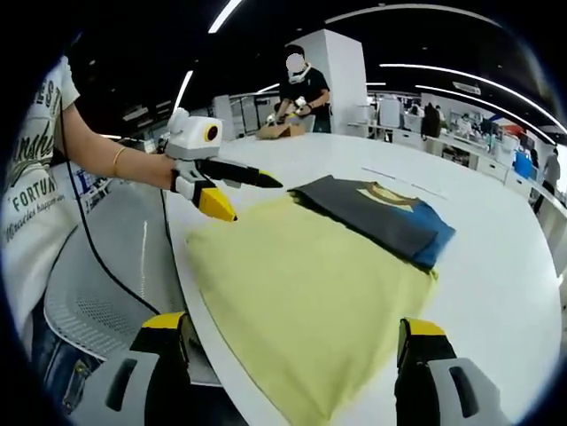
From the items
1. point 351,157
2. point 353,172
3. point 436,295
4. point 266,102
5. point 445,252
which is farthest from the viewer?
point 266,102

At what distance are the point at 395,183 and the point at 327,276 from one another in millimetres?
373

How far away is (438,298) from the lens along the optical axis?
159 millimetres

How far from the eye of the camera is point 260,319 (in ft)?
0.603

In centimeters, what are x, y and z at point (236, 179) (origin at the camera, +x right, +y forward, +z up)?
(-7.9, 26.1, 7.2)

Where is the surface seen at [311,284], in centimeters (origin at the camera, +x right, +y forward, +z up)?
(2.4, 21.4, -6.5)

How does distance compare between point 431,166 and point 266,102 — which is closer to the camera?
point 431,166

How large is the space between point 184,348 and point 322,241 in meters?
0.230

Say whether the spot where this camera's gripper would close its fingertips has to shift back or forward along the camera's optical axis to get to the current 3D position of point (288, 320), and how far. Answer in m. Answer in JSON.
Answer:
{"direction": "forward", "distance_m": 0.052}

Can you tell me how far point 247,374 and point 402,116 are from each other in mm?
2771

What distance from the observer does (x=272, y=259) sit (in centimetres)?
25.6

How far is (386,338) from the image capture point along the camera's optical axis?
143 mm

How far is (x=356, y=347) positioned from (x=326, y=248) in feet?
0.468

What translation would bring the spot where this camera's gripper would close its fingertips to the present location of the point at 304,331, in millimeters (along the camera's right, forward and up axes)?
(2, 40, -46)

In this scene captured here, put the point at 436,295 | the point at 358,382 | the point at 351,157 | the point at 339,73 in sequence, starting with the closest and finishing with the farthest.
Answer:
the point at 358,382, the point at 436,295, the point at 351,157, the point at 339,73

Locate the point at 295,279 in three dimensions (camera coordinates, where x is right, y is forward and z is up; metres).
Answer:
(0.005, 0.224, -0.061)

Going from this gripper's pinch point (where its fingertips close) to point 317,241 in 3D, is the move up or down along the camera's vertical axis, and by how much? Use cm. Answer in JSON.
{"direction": "up", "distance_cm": 3.7}

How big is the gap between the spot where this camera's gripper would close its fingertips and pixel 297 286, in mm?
88

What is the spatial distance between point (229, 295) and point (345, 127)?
3127mm

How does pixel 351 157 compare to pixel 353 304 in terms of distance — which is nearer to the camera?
pixel 353 304

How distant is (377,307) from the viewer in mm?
173

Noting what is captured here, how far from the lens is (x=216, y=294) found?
21.8 centimetres

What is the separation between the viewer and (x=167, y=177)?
0.758ft

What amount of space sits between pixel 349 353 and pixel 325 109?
1.866 m

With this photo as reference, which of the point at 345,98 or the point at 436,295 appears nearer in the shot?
the point at 436,295

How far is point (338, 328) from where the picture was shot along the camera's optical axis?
0.537 feet

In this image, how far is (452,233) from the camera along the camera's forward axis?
0.809 feet
